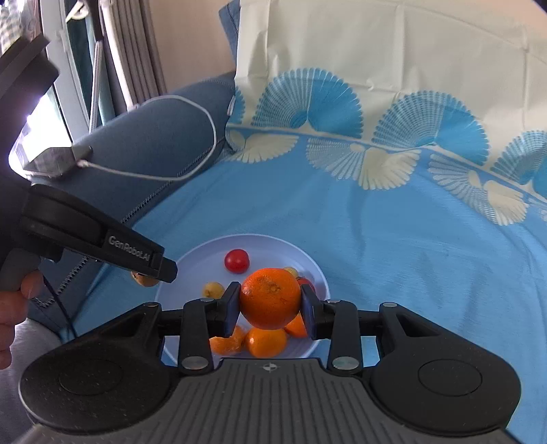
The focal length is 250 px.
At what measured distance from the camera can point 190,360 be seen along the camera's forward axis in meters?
0.059

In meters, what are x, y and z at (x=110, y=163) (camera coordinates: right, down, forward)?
(-0.246, -0.102, 0.330)

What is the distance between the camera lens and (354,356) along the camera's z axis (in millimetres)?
61

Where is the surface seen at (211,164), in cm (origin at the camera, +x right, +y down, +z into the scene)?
(-13.4, -14.8, 56.0)

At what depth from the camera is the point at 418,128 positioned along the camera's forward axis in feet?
1.492

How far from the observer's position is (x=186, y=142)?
0.464 metres

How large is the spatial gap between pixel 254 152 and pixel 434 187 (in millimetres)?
388

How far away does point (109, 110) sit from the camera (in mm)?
679

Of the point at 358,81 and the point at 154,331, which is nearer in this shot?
the point at 154,331

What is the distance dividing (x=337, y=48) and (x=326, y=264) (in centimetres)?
45.6

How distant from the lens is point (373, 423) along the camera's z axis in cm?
3.7

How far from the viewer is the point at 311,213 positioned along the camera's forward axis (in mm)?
391

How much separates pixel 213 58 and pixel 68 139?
0.704 metres

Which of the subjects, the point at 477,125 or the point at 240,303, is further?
the point at 477,125

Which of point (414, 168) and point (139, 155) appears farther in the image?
point (414, 168)

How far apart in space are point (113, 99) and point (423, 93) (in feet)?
3.067

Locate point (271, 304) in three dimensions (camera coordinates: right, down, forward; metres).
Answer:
(0.000, 0.036, 0.118)

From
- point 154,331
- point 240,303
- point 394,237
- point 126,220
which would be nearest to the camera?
point 154,331

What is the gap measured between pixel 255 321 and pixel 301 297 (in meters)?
0.026

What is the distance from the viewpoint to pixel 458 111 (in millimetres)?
393

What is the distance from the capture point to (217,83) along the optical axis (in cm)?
57.8

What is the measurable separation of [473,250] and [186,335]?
0.405 metres

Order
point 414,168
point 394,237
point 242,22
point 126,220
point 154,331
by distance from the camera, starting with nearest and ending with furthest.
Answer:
point 154,331 < point 394,237 < point 126,220 < point 414,168 < point 242,22
